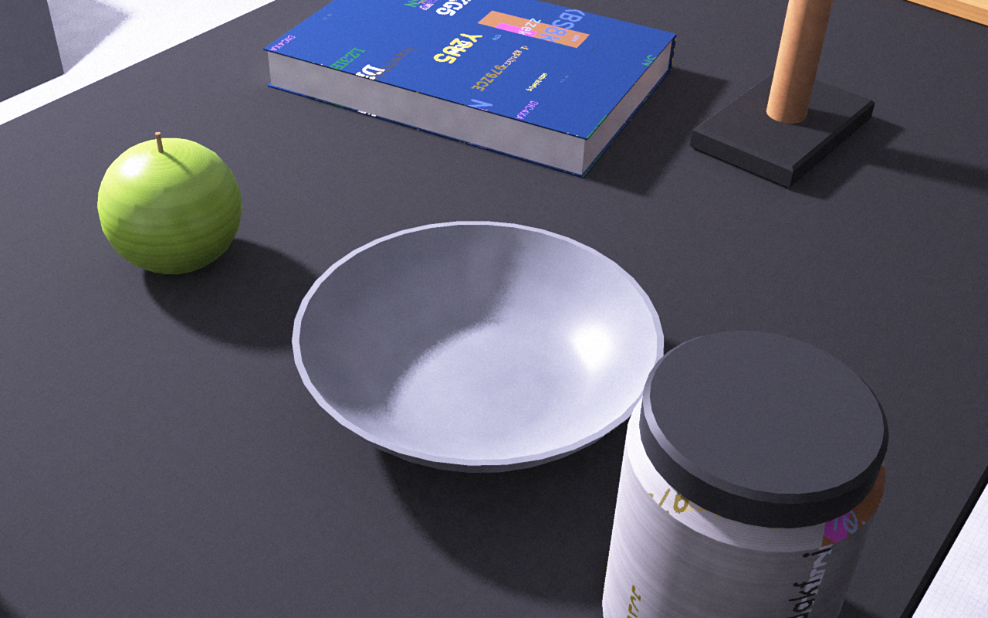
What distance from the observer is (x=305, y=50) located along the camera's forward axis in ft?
2.364

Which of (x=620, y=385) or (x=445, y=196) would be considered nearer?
(x=620, y=385)

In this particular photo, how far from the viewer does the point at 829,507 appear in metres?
0.337

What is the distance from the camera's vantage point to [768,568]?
34.6 centimetres

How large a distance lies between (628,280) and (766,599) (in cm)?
20.6

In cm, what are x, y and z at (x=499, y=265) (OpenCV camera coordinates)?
(0.3, -2.2, 56.5)

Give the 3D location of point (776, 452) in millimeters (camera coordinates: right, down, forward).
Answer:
(85, 43, 345)

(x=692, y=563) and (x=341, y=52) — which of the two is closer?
(x=692, y=563)

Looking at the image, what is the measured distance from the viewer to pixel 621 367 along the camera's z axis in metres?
0.514

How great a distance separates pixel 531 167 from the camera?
673 mm

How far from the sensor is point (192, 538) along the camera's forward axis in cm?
45.6

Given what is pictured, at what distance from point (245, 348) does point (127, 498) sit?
0.100 m

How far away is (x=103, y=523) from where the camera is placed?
461 mm

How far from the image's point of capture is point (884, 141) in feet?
2.320

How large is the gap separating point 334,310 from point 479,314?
7.4cm

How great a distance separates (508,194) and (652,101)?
5.70 inches

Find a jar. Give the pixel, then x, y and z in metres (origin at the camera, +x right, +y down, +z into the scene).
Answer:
(745, 483), at (0.073, 0.051, 0.335)

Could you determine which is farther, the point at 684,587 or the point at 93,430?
the point at 93,430
